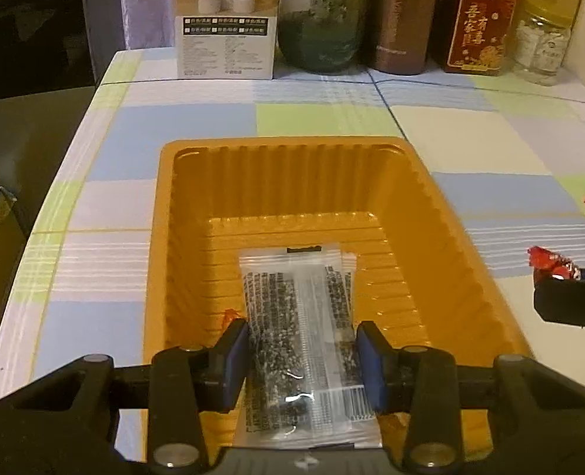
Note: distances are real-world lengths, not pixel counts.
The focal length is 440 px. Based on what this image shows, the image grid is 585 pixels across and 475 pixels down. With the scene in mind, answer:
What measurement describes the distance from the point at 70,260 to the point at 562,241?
464mm

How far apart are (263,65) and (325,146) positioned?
26.4cm

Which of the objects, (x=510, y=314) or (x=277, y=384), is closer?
(x=277, y=384)

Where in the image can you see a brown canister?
[405,6]

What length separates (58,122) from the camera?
77.6 centimetres

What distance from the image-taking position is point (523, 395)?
0.074m

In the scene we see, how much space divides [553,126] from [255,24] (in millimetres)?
454

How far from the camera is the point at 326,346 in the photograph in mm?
149

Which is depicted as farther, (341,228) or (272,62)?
(272,62)

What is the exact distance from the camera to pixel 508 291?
1.128 feet

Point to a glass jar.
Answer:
[322,12]

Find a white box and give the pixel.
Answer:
[229, 6]

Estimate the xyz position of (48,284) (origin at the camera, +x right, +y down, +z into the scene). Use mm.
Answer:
(-197, 39, 315)

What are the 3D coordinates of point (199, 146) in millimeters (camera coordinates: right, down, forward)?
(-75, -73, 343)

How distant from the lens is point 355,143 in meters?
0.368

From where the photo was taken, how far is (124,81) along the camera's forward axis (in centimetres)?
55.8

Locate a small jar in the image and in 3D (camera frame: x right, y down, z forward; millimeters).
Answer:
(544,41), at (428, -332, 604)

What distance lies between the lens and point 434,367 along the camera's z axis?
0.305 feet

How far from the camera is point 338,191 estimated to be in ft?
1.266

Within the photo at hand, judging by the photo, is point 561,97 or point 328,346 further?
point 561,97

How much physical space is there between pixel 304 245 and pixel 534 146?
0.364 metres

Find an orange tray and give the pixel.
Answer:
(282, 179)

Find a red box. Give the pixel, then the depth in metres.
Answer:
(484, 24), 0.583 metres
